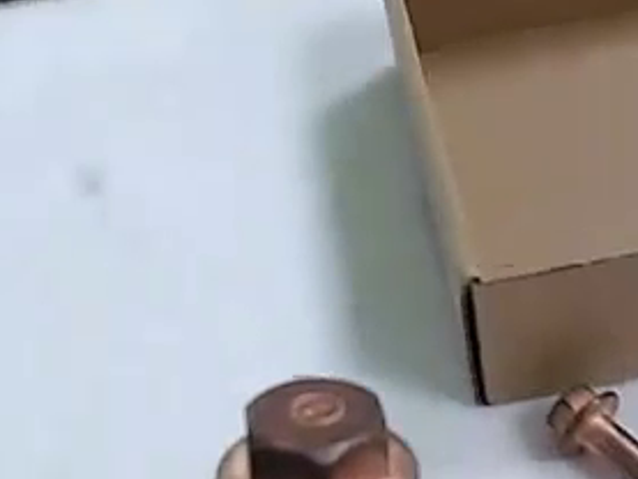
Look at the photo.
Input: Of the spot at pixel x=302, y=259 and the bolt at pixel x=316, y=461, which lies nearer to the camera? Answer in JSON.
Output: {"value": "bolt at pixel x=316, y=461"}
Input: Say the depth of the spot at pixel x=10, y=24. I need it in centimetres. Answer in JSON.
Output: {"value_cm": 45.2}
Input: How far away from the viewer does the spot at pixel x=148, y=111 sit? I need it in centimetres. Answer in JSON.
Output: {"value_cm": 39.6}
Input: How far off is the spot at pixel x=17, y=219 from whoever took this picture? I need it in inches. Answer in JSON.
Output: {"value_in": 14.6}
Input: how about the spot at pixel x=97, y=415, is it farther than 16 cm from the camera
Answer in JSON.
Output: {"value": true}
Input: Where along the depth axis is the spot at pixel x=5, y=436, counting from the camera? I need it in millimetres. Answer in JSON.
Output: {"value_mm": 306}
